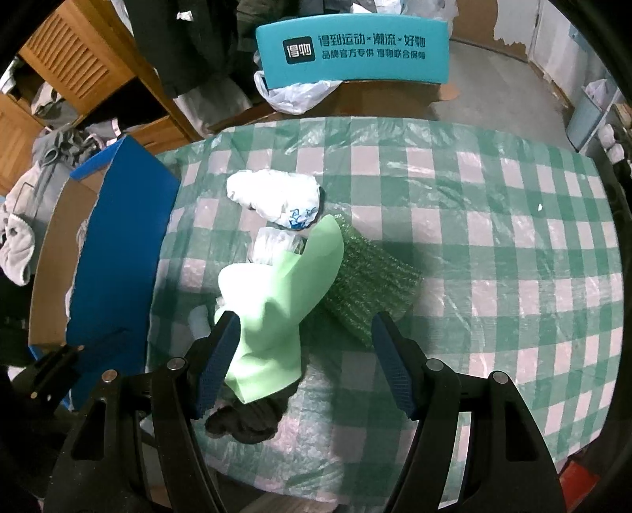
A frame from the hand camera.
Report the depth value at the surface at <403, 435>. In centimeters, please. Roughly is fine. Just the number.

16

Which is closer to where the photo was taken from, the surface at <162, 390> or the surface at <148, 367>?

surface at <162, 390>

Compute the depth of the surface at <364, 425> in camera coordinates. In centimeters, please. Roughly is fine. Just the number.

17

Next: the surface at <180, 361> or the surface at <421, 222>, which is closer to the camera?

surface at <180, 361>

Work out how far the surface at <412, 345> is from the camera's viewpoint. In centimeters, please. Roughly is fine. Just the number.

8

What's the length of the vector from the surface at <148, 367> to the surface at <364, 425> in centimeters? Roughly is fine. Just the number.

25

